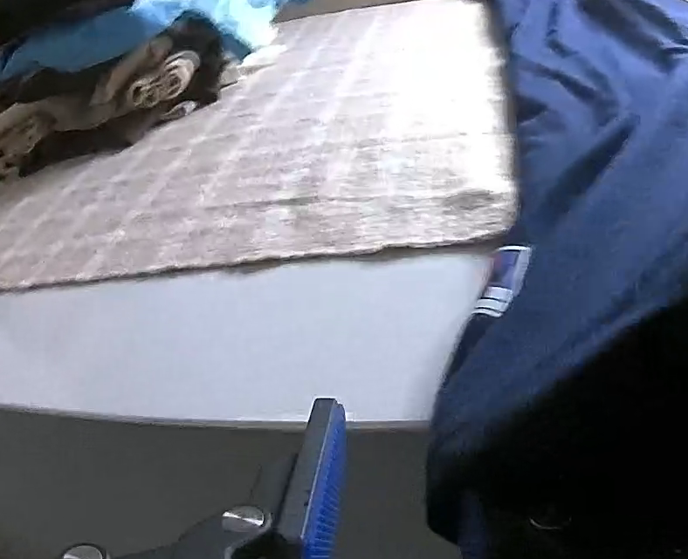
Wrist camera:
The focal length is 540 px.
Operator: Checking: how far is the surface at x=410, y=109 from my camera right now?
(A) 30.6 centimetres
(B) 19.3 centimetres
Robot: A
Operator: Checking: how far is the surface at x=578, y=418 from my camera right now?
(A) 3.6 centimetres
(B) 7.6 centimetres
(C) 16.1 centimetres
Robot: B
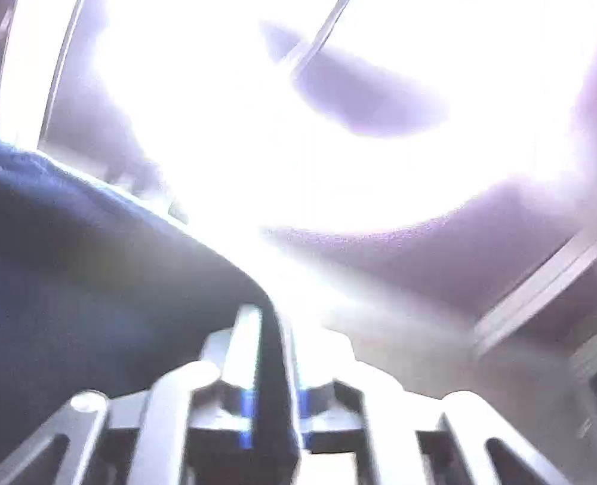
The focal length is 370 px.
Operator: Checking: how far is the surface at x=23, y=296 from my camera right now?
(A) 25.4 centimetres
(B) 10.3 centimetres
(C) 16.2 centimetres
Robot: B
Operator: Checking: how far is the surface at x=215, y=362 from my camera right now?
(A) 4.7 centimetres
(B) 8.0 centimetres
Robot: B
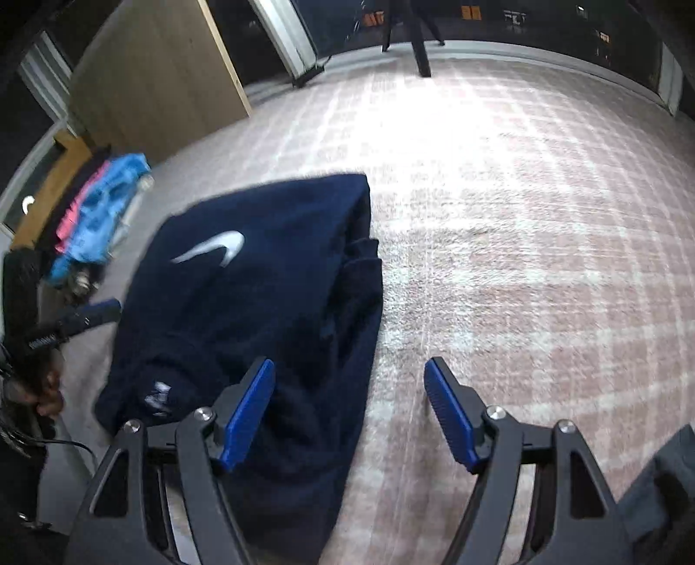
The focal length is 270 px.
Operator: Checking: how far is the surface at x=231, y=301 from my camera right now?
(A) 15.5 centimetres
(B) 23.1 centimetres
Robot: A
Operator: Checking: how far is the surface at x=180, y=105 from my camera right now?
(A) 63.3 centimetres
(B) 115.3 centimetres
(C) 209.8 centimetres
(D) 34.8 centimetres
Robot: D
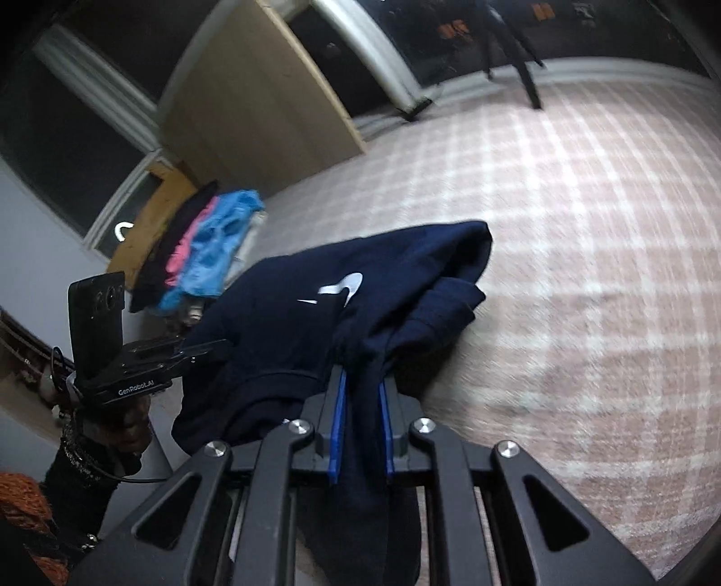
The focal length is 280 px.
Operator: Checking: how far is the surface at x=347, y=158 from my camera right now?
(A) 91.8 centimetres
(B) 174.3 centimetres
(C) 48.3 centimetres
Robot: C
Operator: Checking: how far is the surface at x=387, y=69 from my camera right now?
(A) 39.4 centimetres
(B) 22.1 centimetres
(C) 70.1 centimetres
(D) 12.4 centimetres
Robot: A
